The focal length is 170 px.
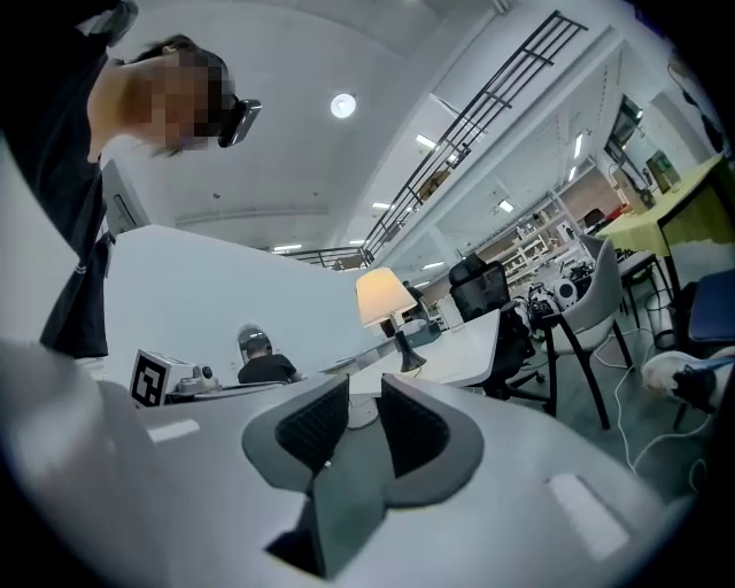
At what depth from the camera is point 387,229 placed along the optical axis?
14.739ft

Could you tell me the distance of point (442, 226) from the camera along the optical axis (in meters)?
3.45

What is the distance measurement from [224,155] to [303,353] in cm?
489.9

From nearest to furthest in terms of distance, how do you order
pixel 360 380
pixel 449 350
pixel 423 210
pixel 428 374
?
pixel 428 374
pixel 449 350
pixel 360 380
pixel 423 210

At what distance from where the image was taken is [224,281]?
6.497 feet

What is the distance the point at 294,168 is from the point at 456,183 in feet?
13.31

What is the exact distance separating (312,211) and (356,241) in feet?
7.17

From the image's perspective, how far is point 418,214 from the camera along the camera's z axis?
3.35m

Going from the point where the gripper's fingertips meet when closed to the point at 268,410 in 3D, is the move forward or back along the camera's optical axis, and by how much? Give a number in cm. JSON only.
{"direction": "back", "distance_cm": 4.8}

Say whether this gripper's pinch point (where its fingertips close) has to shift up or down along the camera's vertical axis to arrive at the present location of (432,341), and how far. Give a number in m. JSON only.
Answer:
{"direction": "down", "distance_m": 0.207}

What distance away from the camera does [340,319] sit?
272.1 cm

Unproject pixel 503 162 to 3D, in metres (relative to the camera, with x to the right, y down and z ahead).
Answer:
(2.221, -2.045, 1.964)

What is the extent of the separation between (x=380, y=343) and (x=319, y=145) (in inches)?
189.44

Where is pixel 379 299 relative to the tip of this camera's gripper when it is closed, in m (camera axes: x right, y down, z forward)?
(0.054, -0.025, 0.439)

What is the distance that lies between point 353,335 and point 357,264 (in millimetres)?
2920

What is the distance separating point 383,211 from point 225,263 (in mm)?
5367

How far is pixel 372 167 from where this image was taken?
4432mm

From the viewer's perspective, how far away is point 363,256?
516.8 centimetres

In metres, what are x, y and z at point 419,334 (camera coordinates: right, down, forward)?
(0.290, 0.234, 0.878)

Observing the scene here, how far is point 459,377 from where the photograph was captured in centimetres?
30.0

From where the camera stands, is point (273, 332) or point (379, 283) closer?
point (379, 283)

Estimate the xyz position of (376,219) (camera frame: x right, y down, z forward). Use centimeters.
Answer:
(43.6, -265.4, 629.3)

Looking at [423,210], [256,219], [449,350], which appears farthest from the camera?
[256,219]

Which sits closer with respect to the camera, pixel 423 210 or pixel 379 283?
pixel 379 283

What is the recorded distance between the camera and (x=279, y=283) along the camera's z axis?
242.9cm

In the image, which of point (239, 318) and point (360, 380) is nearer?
point (360, 380)

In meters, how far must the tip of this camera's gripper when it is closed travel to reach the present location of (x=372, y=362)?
2.24
